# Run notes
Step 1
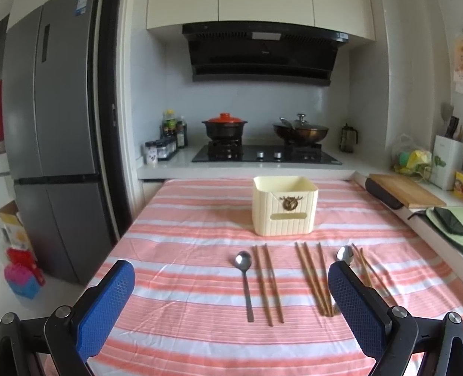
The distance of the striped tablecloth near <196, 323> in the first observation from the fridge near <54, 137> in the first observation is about 1135 millimetres.
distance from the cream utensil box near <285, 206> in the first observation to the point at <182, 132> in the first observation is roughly 1053 millimetres
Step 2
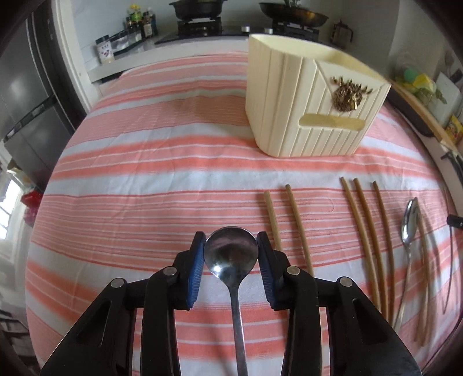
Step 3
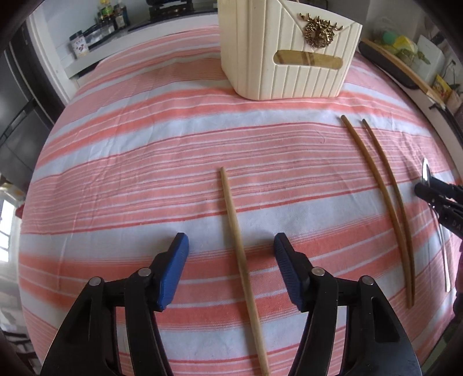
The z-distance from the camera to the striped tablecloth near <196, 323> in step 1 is 331 millimetres.
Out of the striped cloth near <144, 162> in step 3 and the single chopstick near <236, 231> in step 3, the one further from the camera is the striped cloth.
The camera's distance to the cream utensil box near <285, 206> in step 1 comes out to 558 millimetres.
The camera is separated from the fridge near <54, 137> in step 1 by 903 millimetres.
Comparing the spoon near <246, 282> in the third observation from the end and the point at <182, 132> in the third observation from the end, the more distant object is the point at <182, 132> in the third observation from the end.
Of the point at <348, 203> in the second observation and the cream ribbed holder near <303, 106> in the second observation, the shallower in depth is the cream ribbed holder near <303, 106> in the second observation.
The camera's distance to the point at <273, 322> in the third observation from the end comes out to 333 millimetres.
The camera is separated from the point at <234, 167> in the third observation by 147 millimetres.
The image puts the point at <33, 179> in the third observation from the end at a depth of 989 millimetres.
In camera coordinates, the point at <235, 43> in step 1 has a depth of 1139 millimetres.
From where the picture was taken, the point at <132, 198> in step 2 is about 177 millimetres away.
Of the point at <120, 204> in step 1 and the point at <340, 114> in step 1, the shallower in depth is the point at <120, 204> in step 1.
